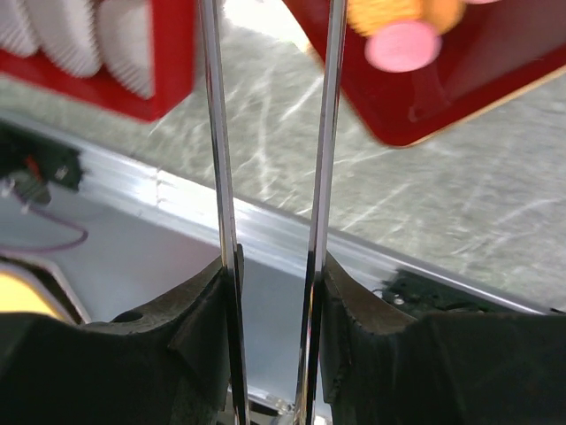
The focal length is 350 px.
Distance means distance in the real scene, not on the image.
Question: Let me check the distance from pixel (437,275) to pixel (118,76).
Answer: 38.5 centimeters

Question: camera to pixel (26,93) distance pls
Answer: 37.8 centimeters

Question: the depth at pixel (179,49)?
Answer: 27.2 centimeters

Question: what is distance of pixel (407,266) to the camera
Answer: 39.6 centimeters

